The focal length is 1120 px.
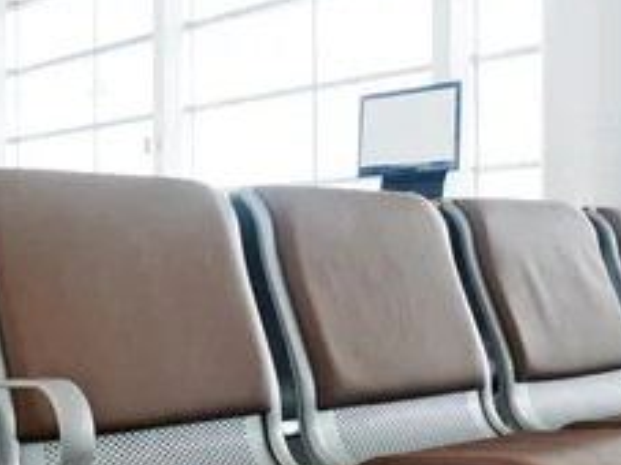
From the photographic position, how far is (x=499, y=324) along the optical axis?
9.44 feet

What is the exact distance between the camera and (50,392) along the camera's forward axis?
164 cm

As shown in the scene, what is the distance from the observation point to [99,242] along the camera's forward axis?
2099 millimetres

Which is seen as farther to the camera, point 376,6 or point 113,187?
point 376,6

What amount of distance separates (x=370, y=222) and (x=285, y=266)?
304 millimetres

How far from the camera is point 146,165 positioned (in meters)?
14.1

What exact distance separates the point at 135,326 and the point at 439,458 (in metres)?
0.68

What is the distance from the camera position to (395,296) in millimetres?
2580

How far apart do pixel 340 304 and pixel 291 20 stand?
1041 cm

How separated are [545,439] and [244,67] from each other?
11.0m

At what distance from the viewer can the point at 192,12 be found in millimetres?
13750

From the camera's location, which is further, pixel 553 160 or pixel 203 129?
pixel 203 129

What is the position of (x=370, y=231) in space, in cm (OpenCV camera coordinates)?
(14, 0, 261)

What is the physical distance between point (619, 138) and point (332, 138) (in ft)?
23.4

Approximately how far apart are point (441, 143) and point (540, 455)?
359 cm

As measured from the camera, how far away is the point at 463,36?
11.0 metres

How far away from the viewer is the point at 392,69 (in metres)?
11.6

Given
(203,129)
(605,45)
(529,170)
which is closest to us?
(605,45)

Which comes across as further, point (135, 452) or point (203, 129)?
point (203, 129)

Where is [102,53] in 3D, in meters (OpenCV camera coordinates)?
(-2.77, -2.38, 14.85)

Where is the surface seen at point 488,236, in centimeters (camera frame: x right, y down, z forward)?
(46, 1, 293)

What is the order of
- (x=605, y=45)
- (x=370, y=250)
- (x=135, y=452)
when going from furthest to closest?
(x=605, y=45) > (x=370, y=250) > (x=135, y=452)

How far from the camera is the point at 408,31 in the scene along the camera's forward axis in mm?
11495
